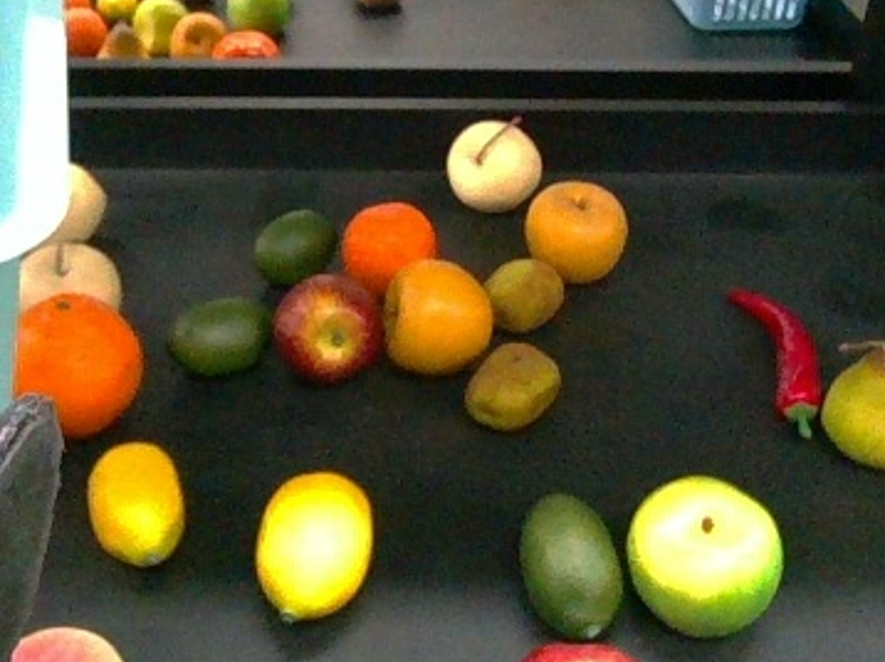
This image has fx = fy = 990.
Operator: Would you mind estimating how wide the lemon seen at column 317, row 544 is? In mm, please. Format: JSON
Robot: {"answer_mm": 69}
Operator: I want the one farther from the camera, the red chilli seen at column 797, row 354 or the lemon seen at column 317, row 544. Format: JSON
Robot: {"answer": "red chilli"}
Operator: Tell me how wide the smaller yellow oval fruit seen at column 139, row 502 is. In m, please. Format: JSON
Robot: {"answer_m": 0.058}
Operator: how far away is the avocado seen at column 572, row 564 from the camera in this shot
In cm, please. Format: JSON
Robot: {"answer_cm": 55.1}
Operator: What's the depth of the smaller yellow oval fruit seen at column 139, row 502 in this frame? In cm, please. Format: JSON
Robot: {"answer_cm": 58.5}
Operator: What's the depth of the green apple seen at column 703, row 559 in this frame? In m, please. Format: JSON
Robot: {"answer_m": 0.538}
